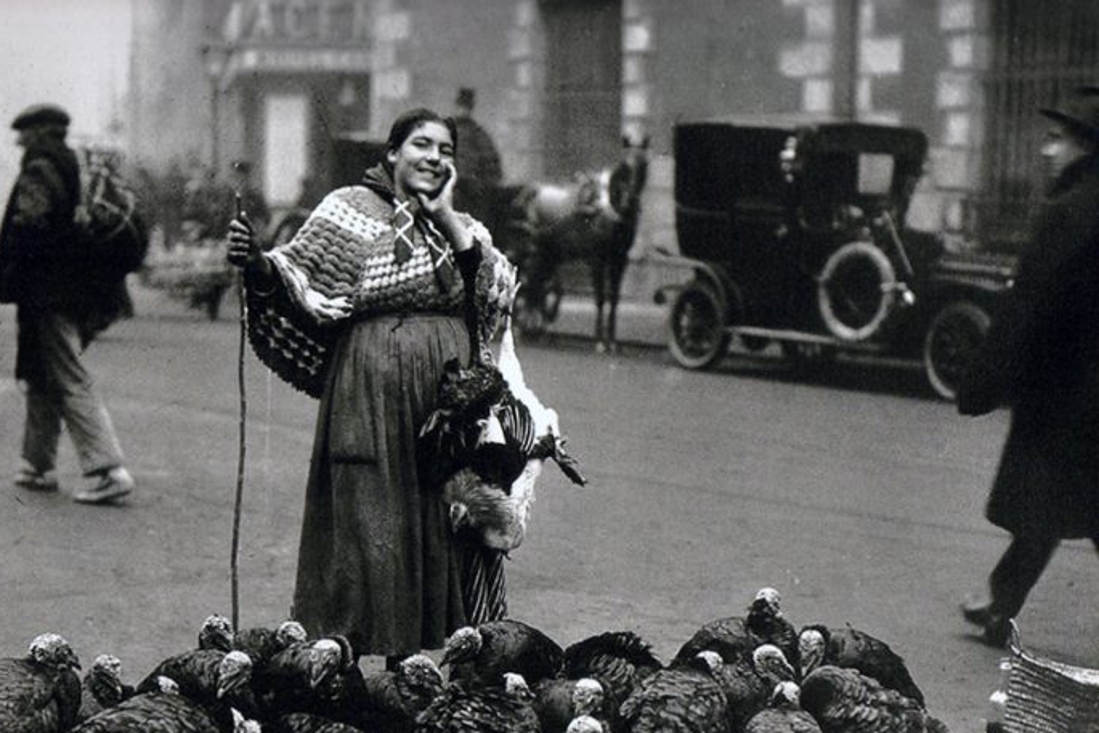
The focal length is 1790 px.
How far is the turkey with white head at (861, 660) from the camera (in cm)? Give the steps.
Edge pixels: (798, 663), (923, 694)
Physical size: about 37.6 cm
Apparent size = sqrt((923 - 798)^2 + (694 - 663)^2) = 129 px
Depth = focal length * physical size / apparent size = 1790 * 37.6 / 129 = 521.7 cm
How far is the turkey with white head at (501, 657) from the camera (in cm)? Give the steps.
Edge pixels: (443, 651), (562, 656)
Physical size: about 33.0 cm
Apparent size = sqrt((562 - 443)^2 + (656 - 651)^2) = 119 px
Depth = focal length * physical size / apparent size = 1790 * 33.0 / 119 = 496.4 cm
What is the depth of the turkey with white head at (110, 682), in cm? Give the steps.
Edge pixels: (79, 714), (134, 688)
Physical size: about 15.7 cm
Apparent size = sqrt((134 - 79)^2 + (714 - 688)^2) = 61 px
Depth = focal length * physical size / apparent size = 1790 * 15.7 / 61 = 460.7 cm
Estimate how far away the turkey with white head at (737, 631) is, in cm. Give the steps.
Edge pixels: (676, 652), (798, 657)
Physical size: about 36.2 cm
Apparent size = sqrt((798 - 676)^2 + (657 - 652)^2) = 122 px
Depth = focal length * physical size / apparent size = 1790 * 36.2 / 122 = 531.1 cm
